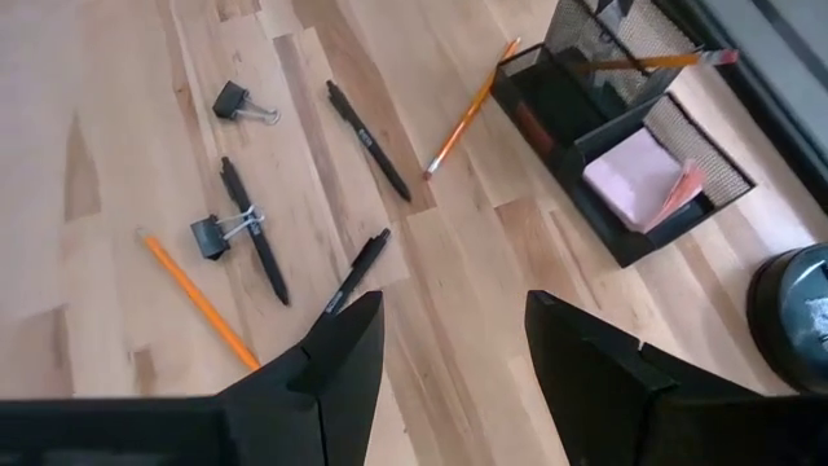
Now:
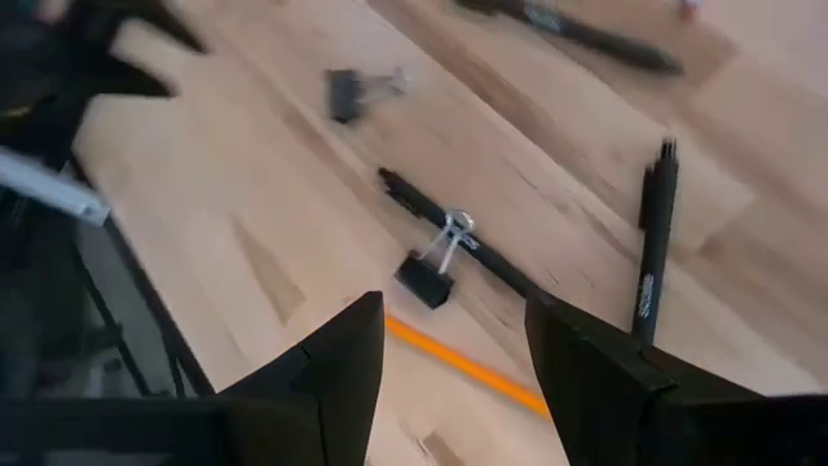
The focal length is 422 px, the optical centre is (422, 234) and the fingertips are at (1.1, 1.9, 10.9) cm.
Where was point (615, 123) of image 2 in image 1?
[369, 208]
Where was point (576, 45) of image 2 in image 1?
[373, 160]
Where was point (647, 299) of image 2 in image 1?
[333, 303]
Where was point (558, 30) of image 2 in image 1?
[368, 145]
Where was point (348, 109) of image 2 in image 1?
[227, 110]
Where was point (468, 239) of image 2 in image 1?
[255, 226]
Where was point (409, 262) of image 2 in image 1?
[207, 221]
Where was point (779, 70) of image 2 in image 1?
[445, 223]
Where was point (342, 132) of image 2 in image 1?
[213, 121]
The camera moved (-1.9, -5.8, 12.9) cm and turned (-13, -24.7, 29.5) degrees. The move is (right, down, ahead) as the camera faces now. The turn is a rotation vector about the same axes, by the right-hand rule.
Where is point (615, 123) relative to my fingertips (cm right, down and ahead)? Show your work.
Same point in image 1: (369, 208)
Lens distortion: small
Without the rotation = (369, 208) rotated by (13, 24.7, -29.5) degrees = (516, 93)
Shift in x = 516 - 615 = -99 px
Pixels from centre = 516 - 422 = 94 px
Depth = (focal length · move right - pixels from centre · move ahead) / shift = (422 · (-1.9) - 94 · 12.9) / (-99) = (-801.8 - 1212.6) / (-99) = -2014.4 / (-99) = 20.3 cm
Right of the camera = (x - centre x) · depth / focal length = (615 - 422) · 20.3 / 422 = 9.3 cm
Down from the camera = (y - centre y) · depth / focal length = (123 - 234) · 20.3 / 422 = -5.3 cm
From the fingertips = (right, down, depth) - fingertips = (9.3, -5.3, 20.3) - (1.1, 1.9, 10.9) = (8.2, -7.2, 9.4) cm
Between the fingers? no
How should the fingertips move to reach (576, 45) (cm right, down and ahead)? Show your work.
Same point in image 1: (373, 160)
Lens distortion: small
Without the rotation = (373, 160) rotated by (13, 24.7, -29.5) degrees = (494, 44)
Shift in x = 494 - 576 = -82 px
Pixels from centre = 494 - 422 = 72 px
Depth = (focal length · move right - pixels from centre · move ahead) / shift = (422 · (-1.9) - 72 · 12.9) / (-82) = (-801.8 - 928.8) / (-82) = -1730.6 / (-82) = 21.1 cm
Right of the camera = (x - centre x) · depth / focal length = (576 - 422) · 21.1 / 422 = 7.7 cm
Down from the camera = (y - centre y) · depth / focal length = (45 - 234) · 21.1 / 422 = -9.5 cm
From the fingertips = (right, down, depth) - fingertips = (7.7, -9.5, 21.1) - (1.1, 1.9, 10.9) = (6.6, -11.4, 10.2) cm
Between the fingers? no
